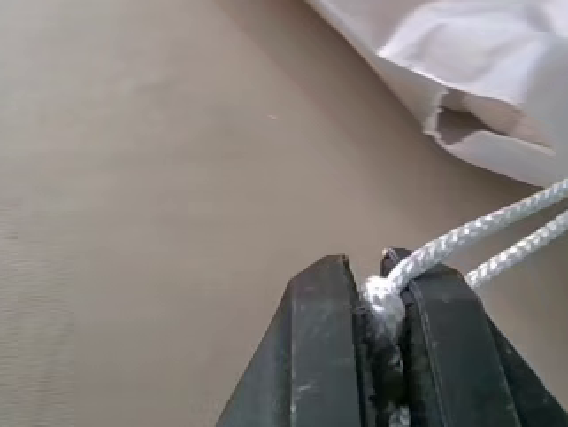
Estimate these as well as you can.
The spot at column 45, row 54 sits 0.156 m from the camera.
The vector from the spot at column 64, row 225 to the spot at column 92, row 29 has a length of 0.062 m.
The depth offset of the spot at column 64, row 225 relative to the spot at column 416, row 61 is -0.035 m.
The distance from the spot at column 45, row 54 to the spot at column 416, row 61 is 0.083 m.
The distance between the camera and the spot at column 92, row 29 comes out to 0.166 m.
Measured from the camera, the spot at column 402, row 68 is 0.163 m away.
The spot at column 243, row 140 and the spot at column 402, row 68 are 0.042 m apart.
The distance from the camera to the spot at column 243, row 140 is 0.154 m.
